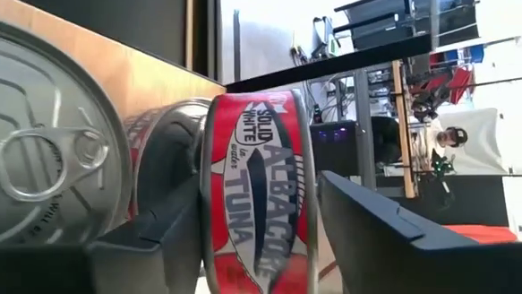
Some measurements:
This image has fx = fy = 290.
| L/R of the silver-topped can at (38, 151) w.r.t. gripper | Left. |
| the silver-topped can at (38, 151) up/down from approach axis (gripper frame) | Up: 22 mm. |
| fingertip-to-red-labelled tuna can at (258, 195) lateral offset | Left: 5 mm. |
